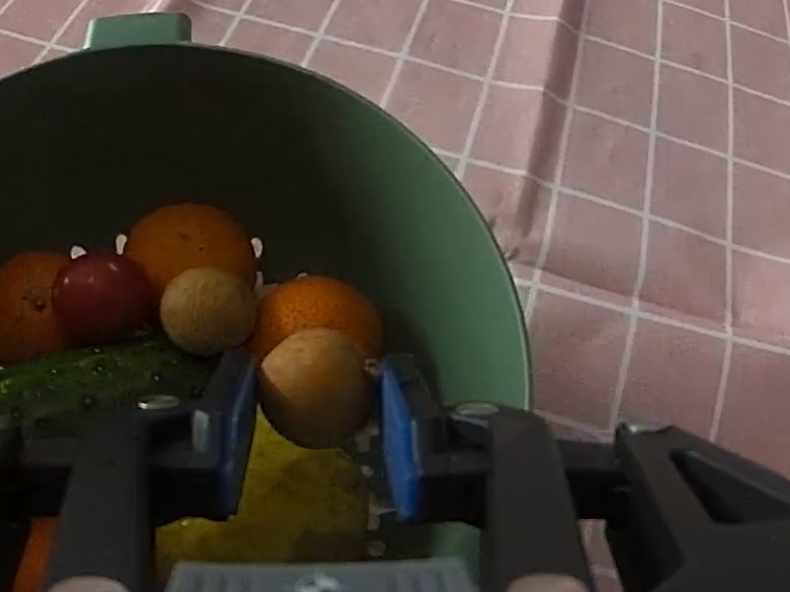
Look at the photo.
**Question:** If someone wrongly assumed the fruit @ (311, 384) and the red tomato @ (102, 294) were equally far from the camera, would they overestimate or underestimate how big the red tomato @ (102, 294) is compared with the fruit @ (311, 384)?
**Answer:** underestimate

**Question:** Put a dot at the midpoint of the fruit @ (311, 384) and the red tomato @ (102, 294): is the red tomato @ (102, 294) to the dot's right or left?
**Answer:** left

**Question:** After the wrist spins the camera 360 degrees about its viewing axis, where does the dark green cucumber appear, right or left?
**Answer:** left

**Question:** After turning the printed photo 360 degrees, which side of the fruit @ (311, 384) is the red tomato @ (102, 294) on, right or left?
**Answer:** left

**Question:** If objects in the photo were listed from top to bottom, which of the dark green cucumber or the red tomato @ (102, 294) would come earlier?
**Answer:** the red tomato

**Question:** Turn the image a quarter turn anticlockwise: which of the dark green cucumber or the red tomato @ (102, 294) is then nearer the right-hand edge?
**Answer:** the dark green cucumber

